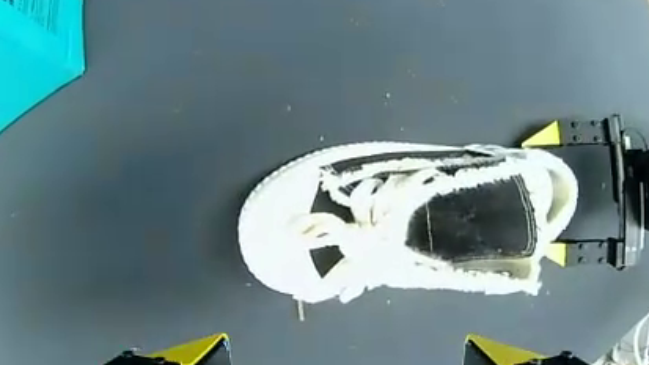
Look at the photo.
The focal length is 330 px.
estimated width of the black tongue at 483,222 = 3.9cm
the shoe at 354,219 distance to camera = 18.9cm
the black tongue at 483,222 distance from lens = 17.1cm
